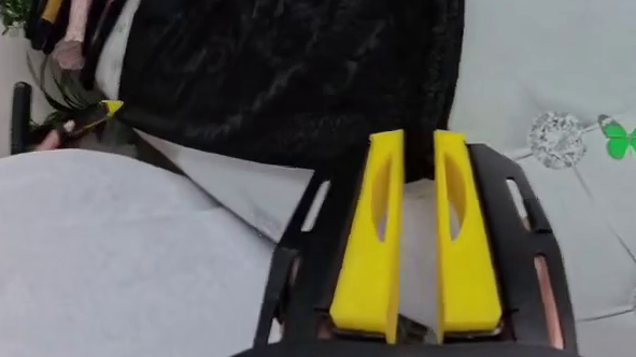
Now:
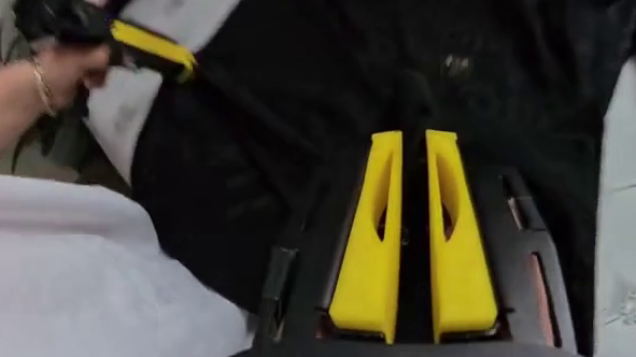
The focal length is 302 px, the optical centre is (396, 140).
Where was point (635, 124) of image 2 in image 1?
out of view
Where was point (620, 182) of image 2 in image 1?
out of view
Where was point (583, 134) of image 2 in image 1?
out of view
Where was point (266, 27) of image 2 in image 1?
out of view
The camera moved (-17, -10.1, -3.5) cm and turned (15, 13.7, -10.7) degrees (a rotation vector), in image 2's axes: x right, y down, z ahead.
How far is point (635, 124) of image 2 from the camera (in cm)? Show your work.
In image 1: out of view, so can't triangulate
Depth ≈ 26.7 cm
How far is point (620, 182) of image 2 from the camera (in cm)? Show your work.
In image 1: out of view, so can't triangulate
Depth ≈ 25.0 cm
